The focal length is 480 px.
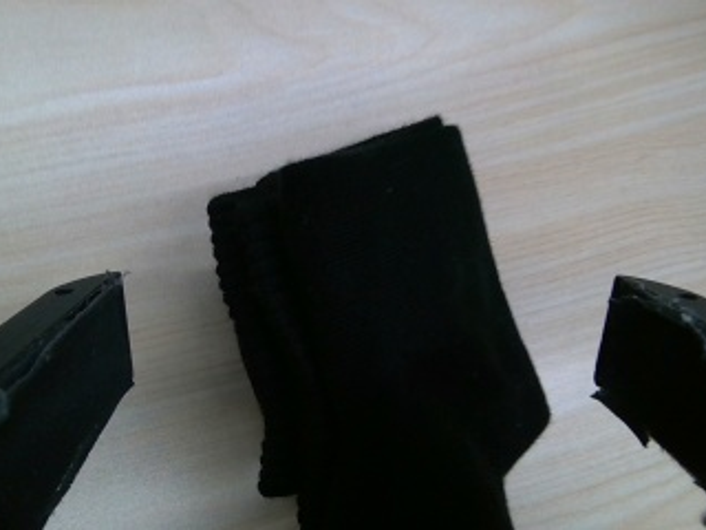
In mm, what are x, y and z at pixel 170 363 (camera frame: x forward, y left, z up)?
(125, 49, -26)

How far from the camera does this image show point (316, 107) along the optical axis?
0.479 feet

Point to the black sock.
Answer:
[382, 332]

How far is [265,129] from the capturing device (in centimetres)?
14.1

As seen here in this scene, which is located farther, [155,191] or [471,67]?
[471,67]

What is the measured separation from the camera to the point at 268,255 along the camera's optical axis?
92 millimetres

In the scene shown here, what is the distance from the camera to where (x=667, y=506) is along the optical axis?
155 millimetres

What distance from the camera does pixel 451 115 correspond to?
0.515 feet

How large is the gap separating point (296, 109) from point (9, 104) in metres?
0.080

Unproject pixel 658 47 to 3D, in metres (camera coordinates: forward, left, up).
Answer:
(0.181, -0.111, 0.079)

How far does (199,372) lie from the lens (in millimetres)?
127

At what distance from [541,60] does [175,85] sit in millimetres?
122

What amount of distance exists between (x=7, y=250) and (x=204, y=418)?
0.068m

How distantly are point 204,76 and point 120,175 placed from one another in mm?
39

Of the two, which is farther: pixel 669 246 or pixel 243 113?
pixel 669 246

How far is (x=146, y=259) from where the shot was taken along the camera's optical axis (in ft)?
0.419

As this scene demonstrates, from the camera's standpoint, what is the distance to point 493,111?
0.527 feet

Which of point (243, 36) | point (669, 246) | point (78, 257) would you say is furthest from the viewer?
point (669, 246)
